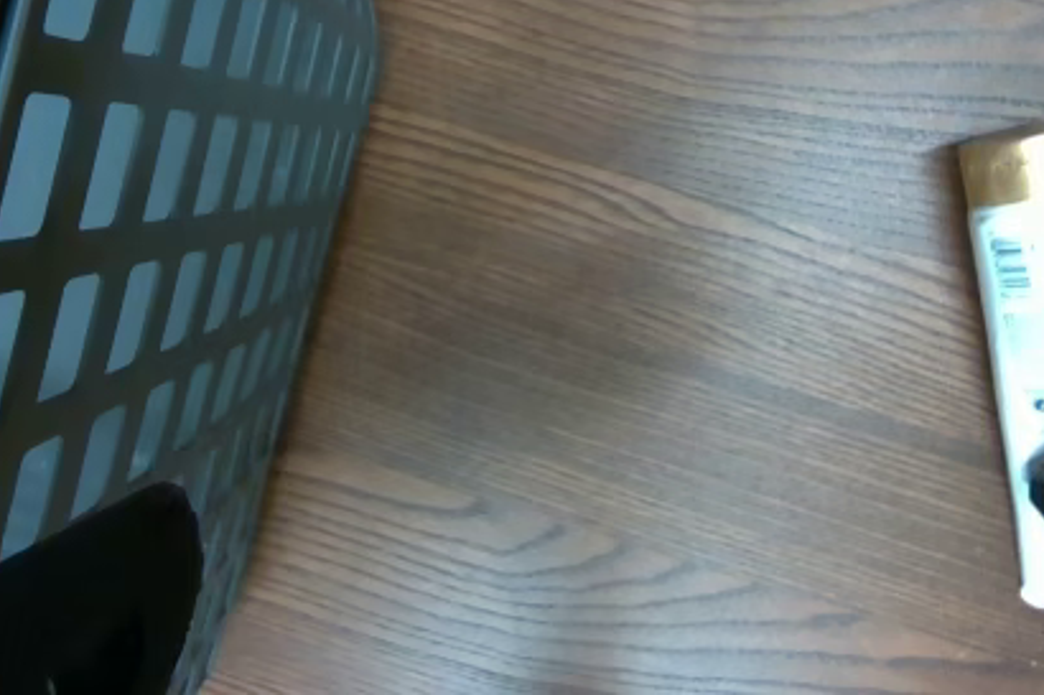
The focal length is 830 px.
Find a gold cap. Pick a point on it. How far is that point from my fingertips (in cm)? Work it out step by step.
Where the fingertips would meet: at (609, 532), depth ≈ 9.5 cm
Gold cap: at (1024, 161), depth ≈ 31.9 cm
Forward = object depth − fingertip depth = 31.9 − 9.5 = 22.4 cm
Right of the fingertips ≈ 15.9 cm
Down from the fingertips ≈ -6.4 cm
Straight-line distance = √(forward² + right² + down²) = √(22.4² + 15.9² + (-6.4)²) = 28.2 cm
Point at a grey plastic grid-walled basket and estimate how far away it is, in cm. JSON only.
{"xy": [164, 113], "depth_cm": 17.9}
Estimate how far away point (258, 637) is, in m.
0.397
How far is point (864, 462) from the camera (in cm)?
37.5
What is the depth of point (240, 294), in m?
0.254
